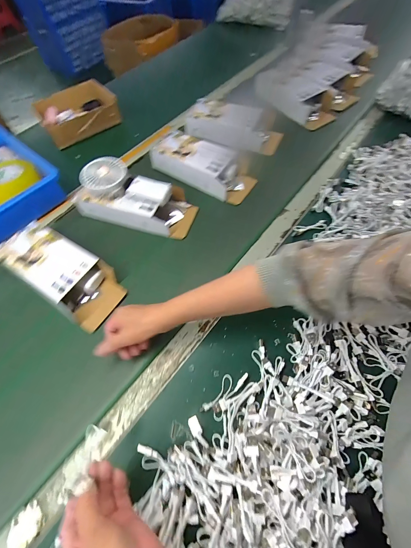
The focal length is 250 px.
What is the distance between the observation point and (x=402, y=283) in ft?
0.762

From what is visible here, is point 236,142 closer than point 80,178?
No

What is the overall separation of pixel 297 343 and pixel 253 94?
73.5 cm

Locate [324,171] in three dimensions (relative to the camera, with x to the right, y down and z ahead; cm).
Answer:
(28.7, -24.8, 59.5)

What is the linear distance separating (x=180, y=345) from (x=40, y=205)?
44.9cm

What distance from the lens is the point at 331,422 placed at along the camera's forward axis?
339mm

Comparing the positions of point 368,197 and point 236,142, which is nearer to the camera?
point 368,197

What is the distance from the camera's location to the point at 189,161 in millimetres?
561

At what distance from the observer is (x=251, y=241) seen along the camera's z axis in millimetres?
578

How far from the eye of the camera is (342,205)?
499mm

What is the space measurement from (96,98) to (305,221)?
73.8 centimetres

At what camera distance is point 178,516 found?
30.8cm

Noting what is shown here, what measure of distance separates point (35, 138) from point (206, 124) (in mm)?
486

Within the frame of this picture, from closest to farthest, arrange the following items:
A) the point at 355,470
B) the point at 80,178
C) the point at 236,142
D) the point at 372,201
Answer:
the point at 355,470 < the point at 372,201 < the point at 80,178 < the point at 236,142

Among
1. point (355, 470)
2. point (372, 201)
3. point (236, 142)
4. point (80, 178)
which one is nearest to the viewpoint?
point (355, 470)

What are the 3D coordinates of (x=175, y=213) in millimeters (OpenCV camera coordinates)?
(-68, -137, 557)

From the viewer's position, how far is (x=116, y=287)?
0.477 meters

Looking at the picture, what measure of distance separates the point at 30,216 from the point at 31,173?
13.4cm

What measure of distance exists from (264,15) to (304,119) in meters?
0.602

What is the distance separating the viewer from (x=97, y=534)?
22.3cm

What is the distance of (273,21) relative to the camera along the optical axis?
3.115ft

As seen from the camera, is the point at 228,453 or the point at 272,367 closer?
the point at 228,453

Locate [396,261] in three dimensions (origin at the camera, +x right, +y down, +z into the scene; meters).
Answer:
(0.181, -0.012, 0.234)
